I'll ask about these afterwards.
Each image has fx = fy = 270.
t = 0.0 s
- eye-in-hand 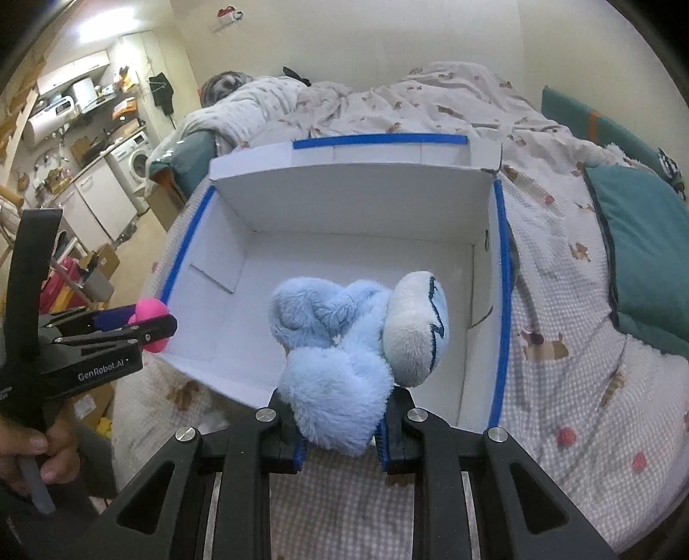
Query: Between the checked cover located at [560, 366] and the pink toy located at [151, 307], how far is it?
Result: 42.5 cm
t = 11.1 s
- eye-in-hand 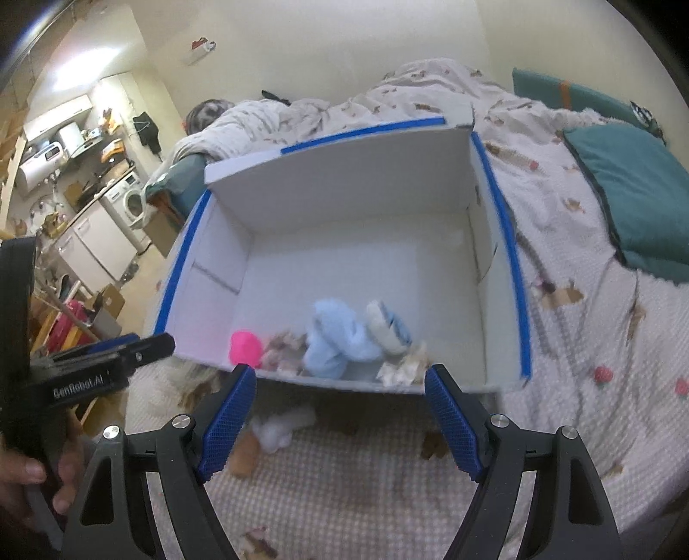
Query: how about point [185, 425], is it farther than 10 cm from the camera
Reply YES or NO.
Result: NO
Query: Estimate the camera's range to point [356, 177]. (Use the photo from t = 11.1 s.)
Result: 28.6 cm
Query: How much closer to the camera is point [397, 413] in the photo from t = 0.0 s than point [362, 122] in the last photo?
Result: 74.2 cm
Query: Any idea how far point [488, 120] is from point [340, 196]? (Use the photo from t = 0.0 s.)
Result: 94.1 cm
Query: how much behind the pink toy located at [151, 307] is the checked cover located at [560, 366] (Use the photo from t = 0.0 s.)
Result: 5.2 cm
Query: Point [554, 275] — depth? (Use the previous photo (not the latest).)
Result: 29.2 cm
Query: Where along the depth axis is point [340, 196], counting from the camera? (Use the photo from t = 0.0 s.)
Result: 28.5 cm
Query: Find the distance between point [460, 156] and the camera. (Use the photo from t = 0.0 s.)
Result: 37.6 cm
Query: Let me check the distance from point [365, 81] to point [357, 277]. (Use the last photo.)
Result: 152.2 cm
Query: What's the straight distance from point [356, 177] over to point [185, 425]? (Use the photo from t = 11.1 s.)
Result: 29.2 cm
